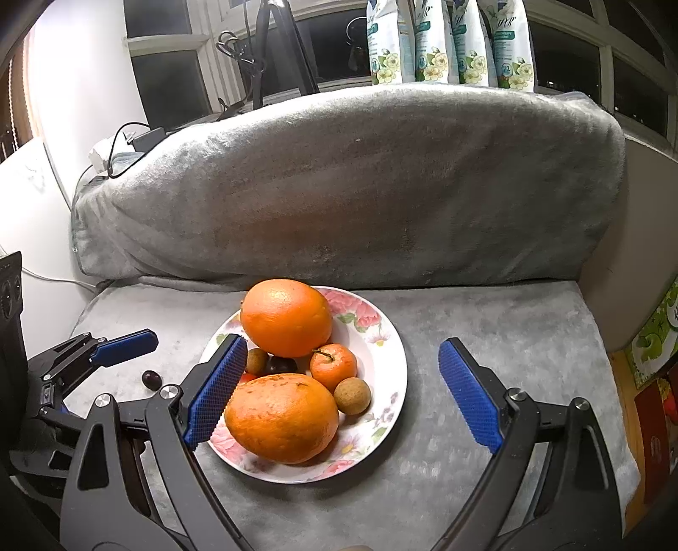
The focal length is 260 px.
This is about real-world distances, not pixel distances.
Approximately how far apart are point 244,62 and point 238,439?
365 millimetres

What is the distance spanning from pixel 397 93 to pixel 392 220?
10.8cm

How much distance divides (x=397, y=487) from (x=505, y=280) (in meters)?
0.22

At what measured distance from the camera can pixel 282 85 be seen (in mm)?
824

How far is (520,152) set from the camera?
15.8 cm

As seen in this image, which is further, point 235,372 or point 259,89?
point 259,89

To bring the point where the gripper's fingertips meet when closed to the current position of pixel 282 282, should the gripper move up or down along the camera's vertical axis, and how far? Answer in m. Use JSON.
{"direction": "up", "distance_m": 0.024}

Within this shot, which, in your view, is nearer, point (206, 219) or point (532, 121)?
point (532, 121)

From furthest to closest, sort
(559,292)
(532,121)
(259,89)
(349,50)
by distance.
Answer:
(349,50)
(259,89)
(559,292)
(532,121)

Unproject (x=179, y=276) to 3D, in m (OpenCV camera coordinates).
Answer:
(-0.245, 0.013, 0.341)

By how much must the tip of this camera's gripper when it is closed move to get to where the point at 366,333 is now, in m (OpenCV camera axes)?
(0.021, 0.019, 0.085)

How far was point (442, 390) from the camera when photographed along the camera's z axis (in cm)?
18.0

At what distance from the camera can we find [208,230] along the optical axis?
0.25 metres

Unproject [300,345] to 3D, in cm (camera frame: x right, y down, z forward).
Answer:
(-3.1, 5.9, 19.2)

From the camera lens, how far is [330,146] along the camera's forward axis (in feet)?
0.61

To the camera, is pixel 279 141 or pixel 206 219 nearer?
pixel 279 141

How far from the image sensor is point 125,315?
1.043 ft

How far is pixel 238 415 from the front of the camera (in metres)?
0.13

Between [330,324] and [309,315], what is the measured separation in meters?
0.02

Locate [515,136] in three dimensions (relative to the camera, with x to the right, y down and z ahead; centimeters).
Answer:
(13.7, -10.3, 15.1)

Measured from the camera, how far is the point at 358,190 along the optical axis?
8.17 inches

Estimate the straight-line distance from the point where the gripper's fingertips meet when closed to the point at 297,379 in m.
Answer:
0.05

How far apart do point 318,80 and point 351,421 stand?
3.365ft

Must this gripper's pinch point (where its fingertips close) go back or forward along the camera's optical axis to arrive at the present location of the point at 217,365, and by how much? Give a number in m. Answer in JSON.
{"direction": "back", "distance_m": 0.042}

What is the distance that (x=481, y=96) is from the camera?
0.479 ft

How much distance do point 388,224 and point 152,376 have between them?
294 millimetres

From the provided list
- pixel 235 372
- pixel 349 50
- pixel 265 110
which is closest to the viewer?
pixel 235 372
